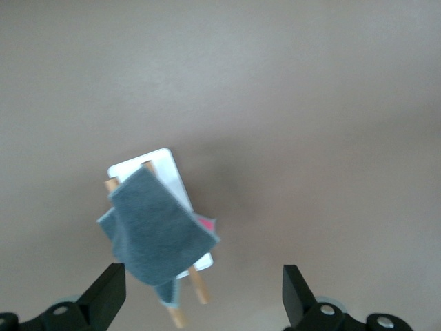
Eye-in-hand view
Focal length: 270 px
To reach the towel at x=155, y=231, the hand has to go left.
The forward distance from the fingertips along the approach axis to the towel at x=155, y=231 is 17.5 centimetres.
